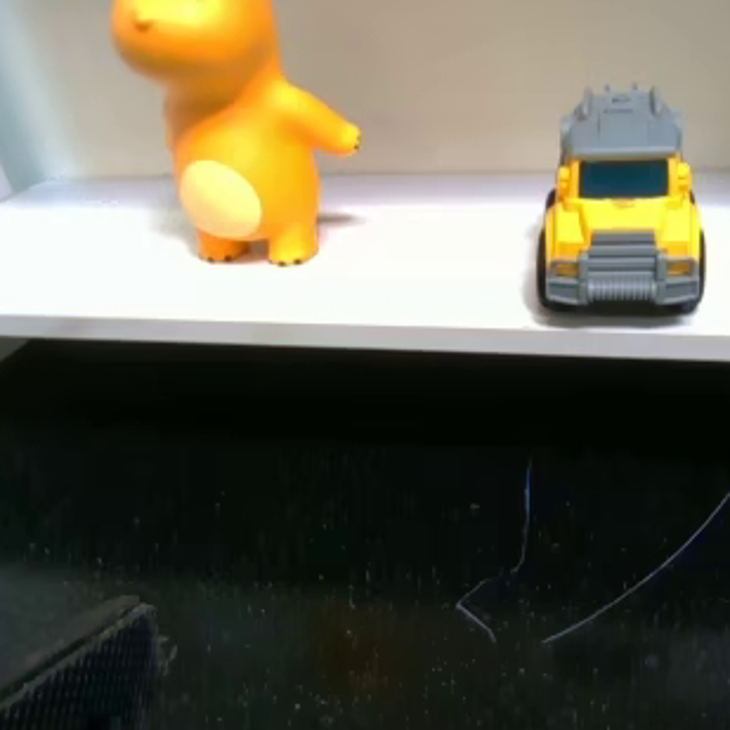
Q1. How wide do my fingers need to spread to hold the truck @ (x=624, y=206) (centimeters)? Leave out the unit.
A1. 5.3

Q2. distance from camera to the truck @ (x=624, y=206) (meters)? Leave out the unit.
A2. 0.271

